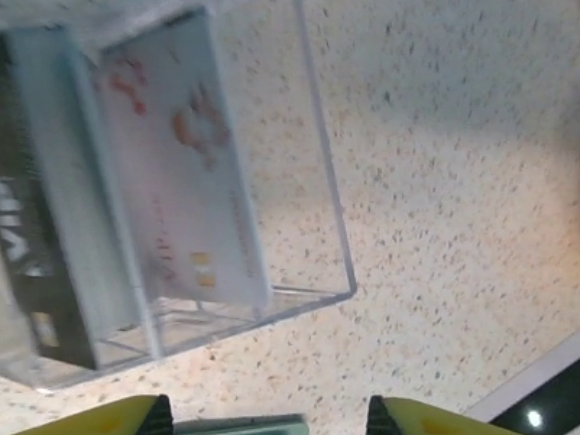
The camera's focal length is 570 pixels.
1. Depth check: which is nearer the camera, the spot at (x=49, y=132) or the spot at (x=224, y=270)?
The spot at (x=49, y=132)
2. Quick check: how far is the spot at (x=349, y=174) from the spot at (x=563, y=162)? Round it.
Roughly 15 centimeters
3. Verify: the spot at (x=349, y=174) has smaller depth from the camera than the spot at (x=563, y=162).
Yes
